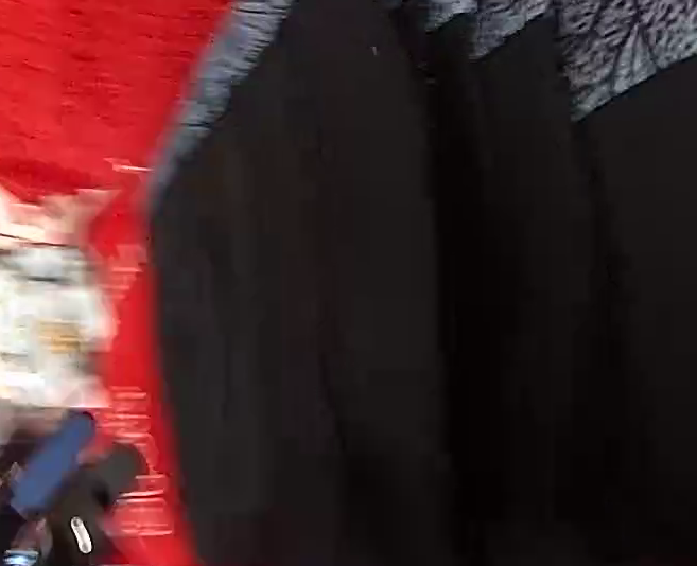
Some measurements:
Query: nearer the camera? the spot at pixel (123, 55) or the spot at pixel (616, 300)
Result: the spot at pixel (616, 300)
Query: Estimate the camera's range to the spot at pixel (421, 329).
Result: roughly 13.1 centimetres
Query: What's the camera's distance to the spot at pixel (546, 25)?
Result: roughly 12.6 centimetres
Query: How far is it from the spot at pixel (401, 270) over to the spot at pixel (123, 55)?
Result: roughly 22.0 centimetres
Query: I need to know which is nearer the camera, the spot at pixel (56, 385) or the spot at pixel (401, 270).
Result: the spot at pixel (401, 270)
